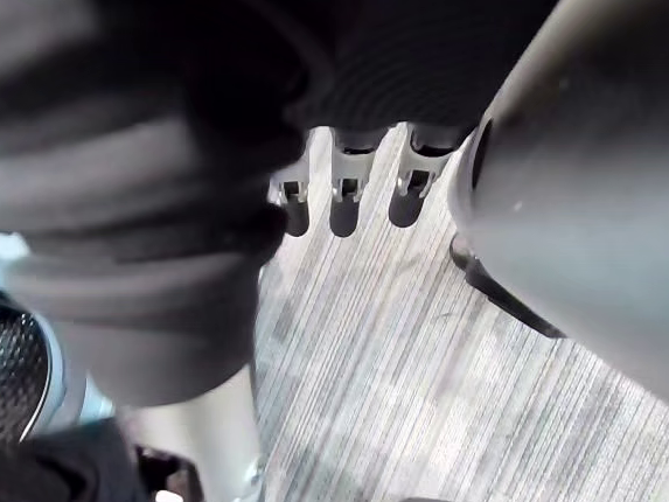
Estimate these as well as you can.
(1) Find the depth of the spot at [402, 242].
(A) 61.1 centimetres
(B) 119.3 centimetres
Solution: A
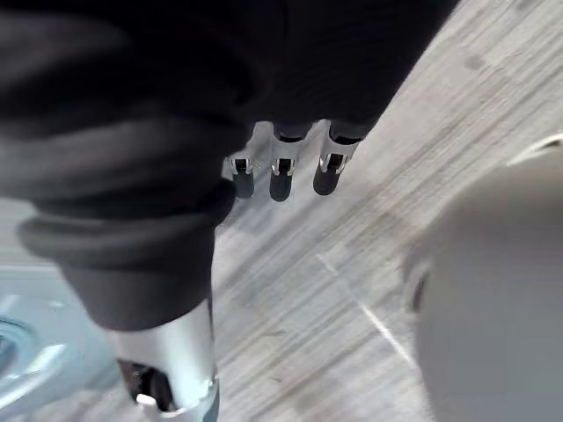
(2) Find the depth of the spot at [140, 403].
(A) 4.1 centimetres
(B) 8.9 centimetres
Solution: B
